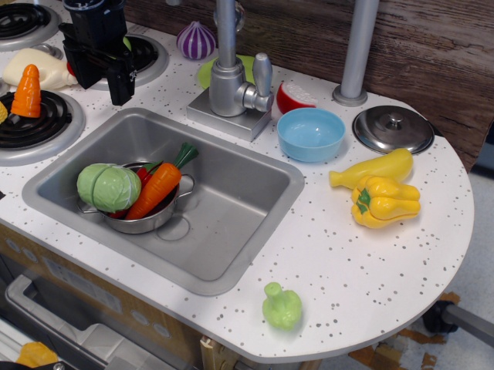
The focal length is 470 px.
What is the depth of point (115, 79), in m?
0.48
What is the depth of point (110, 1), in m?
0.46
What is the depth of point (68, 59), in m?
0.52
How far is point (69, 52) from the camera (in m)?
0.51
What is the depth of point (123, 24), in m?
0.49
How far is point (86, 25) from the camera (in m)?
0.46
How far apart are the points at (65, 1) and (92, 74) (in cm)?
10.5
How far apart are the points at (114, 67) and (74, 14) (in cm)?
6.2
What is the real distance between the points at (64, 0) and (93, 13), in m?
0.03
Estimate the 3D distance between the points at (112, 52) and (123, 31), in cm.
3.5
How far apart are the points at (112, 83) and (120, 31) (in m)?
0.06
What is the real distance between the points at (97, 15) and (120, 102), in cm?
9.4
